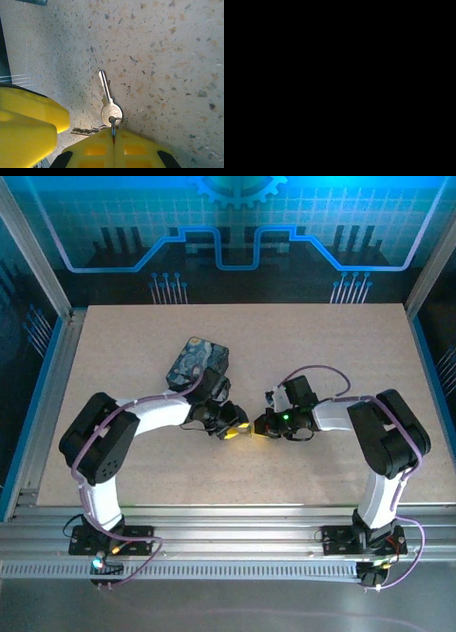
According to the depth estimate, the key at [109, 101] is 3.8 in from the camera.
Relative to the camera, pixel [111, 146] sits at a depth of 2.7 in.
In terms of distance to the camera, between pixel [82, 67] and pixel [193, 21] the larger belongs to pixel [82, 67].
